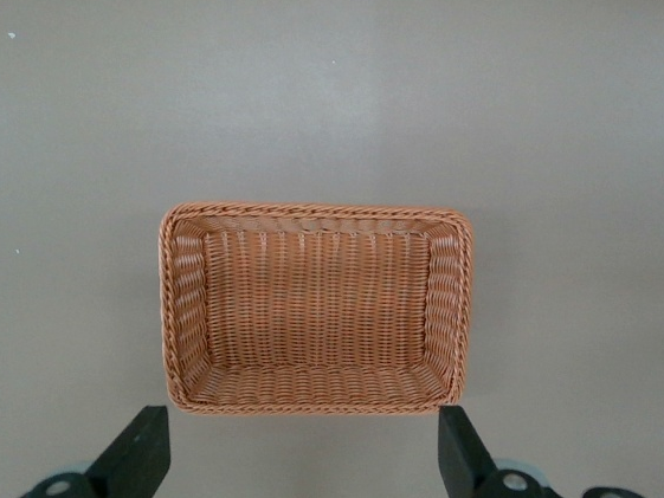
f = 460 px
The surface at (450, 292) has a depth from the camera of 53.5 centimetres.
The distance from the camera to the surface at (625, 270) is 58.6 centimetres.
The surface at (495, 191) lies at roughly 56.1 centimetres from the camera.
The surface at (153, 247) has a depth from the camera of 55.0 centimetres.
